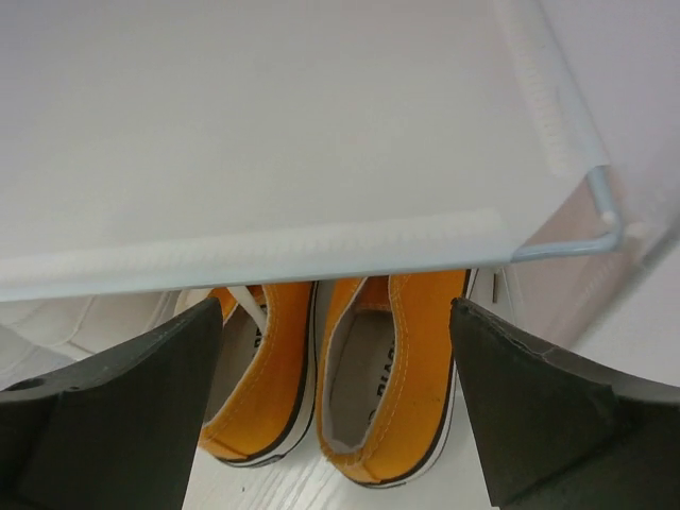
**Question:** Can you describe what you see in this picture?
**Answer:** Two dark gripper fingers reach towards a pair of orange canvas-style shoes with white soles on a pale surface, partly hidden under a white shelf.

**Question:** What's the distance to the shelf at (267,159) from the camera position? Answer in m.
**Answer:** 0.136 m

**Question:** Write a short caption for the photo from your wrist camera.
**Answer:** A pair of orange shoes sits beneath a white shelf, between the gripper's dark fingers.

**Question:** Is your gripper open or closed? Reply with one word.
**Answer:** Open

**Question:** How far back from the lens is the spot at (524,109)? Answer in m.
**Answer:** 0.126 m

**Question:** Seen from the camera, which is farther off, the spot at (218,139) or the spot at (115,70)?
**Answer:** the spot at (115,70)

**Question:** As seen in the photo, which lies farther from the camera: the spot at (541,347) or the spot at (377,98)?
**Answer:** the spot at (377,98)

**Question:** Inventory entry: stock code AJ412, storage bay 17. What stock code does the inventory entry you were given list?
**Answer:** The stock code listed is AJ412.

